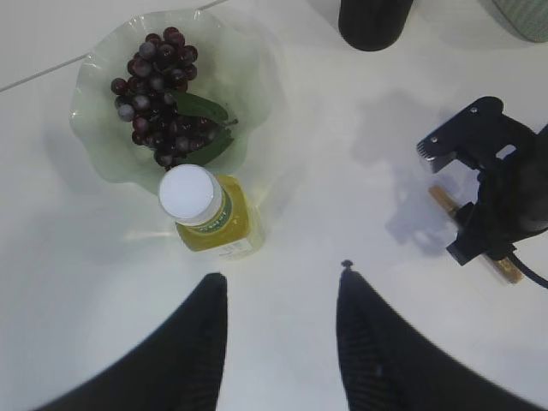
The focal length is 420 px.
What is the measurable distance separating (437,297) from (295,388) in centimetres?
17.5

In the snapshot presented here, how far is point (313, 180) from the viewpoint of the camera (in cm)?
48.7

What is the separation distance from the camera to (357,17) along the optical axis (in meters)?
0.471

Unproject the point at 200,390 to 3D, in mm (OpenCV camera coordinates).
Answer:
(-15, 40, 86)

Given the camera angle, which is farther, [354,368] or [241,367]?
[241,367]

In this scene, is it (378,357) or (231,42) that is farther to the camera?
(231,42)

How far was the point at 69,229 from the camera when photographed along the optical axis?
19.37 inches

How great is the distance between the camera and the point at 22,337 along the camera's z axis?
18.38 inches

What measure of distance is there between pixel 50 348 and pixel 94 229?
0.438ft

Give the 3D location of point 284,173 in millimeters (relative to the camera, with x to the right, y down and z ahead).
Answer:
(12, -21, 492)

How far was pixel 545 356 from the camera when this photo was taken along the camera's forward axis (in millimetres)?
428

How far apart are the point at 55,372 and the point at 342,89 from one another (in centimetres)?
45.4

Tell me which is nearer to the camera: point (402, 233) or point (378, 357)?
point (378, 357)

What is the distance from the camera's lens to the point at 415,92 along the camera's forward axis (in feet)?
1.658

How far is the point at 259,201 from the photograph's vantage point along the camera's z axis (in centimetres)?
48.6

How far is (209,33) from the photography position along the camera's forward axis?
49.0 centimetres

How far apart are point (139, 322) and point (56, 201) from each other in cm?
17.5
